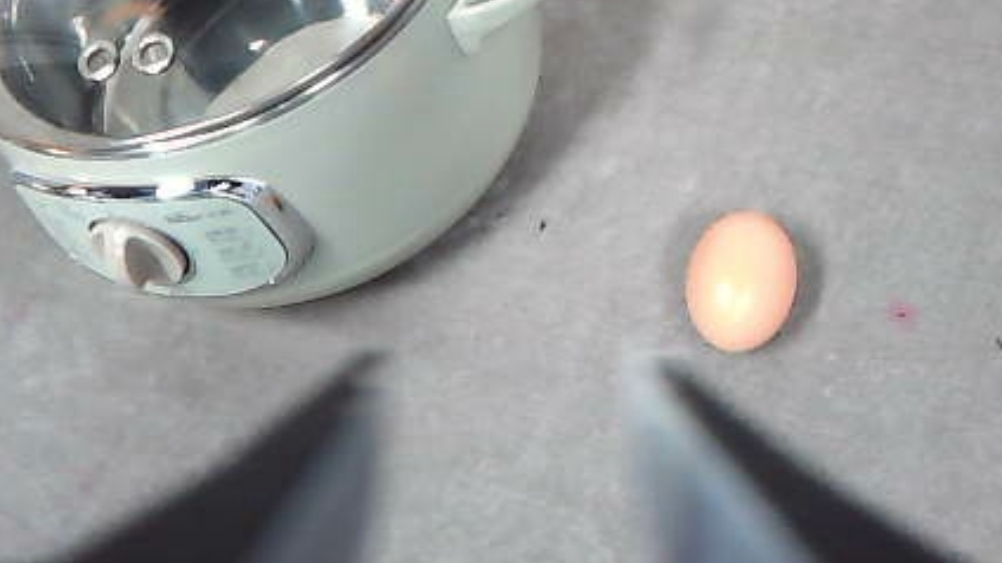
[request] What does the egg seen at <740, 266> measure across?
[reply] 4.3 centimeters, roughly.
